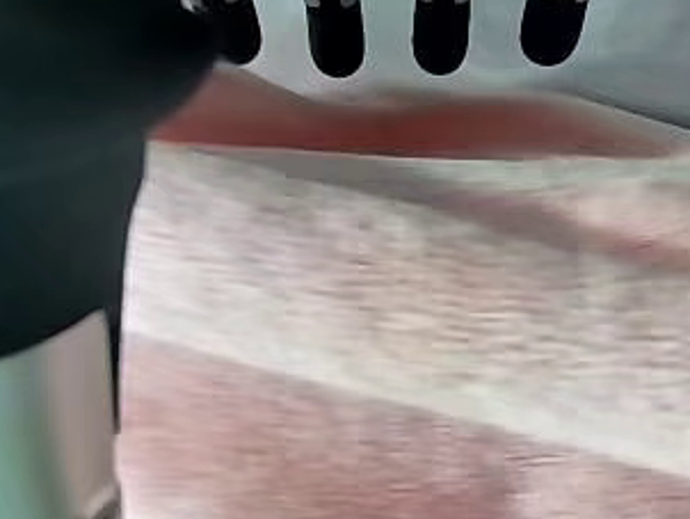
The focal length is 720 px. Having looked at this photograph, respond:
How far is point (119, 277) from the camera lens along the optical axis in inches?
3.35

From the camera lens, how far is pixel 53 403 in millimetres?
81

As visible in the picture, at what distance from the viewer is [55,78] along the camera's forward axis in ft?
0.190

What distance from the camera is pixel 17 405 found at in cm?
7.8

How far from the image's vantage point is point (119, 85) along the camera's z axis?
6.3 cm

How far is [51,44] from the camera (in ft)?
0.181

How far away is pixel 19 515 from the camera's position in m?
0.084

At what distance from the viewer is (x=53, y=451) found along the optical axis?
84mm

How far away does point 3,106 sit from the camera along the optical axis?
58mm
